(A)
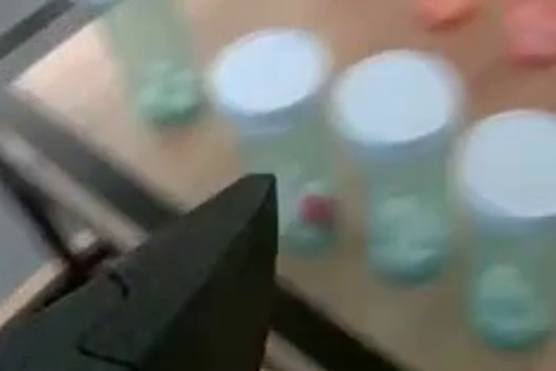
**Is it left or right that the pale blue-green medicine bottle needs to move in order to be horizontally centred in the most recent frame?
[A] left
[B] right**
A

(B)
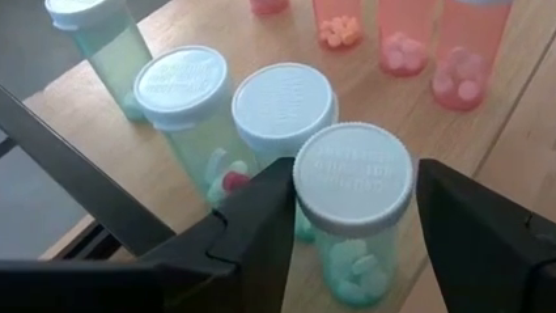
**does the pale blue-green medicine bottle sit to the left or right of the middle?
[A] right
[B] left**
B

